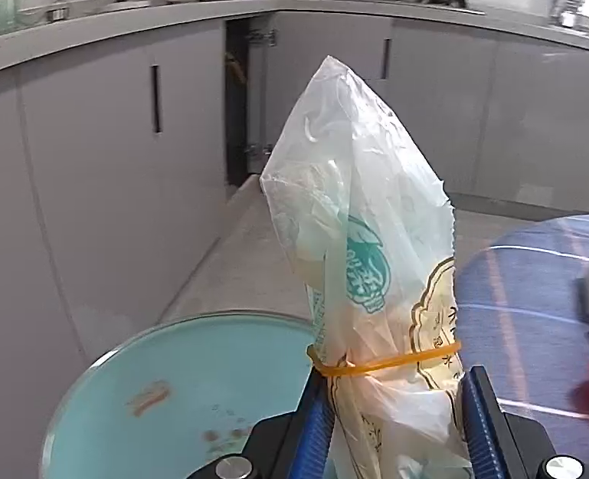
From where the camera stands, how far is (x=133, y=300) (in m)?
1.019

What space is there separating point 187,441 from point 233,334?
0.110 metres

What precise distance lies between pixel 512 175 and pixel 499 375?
164.6cm

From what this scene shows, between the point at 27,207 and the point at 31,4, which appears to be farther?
the point at 31,4

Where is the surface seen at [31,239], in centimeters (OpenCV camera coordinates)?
(-42.0, -0.6, 66.4)

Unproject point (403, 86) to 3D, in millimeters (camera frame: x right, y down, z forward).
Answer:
(378, -560, 1634)

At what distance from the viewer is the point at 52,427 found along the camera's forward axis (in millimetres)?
243

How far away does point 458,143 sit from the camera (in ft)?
5.532

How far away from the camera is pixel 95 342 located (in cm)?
87.2

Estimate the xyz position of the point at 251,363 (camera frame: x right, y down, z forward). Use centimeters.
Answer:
(-3.4, 9.2, 34.9)

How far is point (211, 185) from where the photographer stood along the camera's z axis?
1.394 meters

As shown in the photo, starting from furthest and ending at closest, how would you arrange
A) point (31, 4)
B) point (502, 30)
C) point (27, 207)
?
1. point (502, 30)
2. point (31, 4)
3. point (27, 207)

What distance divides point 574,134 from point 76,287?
66.84 inches

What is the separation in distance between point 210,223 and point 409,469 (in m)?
1.364

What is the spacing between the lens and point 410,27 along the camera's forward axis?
1.521 m

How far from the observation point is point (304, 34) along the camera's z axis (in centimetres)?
162.2

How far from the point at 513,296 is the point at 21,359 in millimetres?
707

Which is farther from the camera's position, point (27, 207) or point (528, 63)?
point (528, 63)

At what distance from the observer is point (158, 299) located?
1.144 m

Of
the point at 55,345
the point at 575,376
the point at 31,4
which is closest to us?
the point at 575,376

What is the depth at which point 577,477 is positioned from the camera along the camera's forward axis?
0.063 metres

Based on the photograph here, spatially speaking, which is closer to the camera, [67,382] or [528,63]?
[67,382]

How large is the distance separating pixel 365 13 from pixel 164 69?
87.1 centimetres
